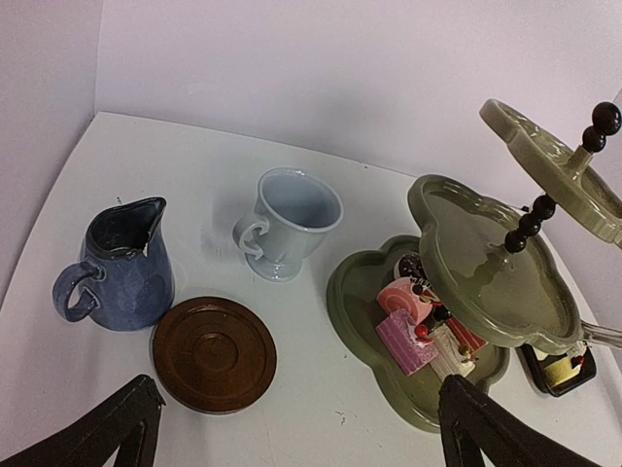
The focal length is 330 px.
The pale mug near (x=298, y=208) is offset from the dark blue mug near (x=121, y=276), in the camera's directions, by 0.131 m right, 0.057 m up and 0.134 m forward.
direction to move the dark blue mug near (x=121, y=276) to reach the brown saucer near (x=215, y=352), left or right: right
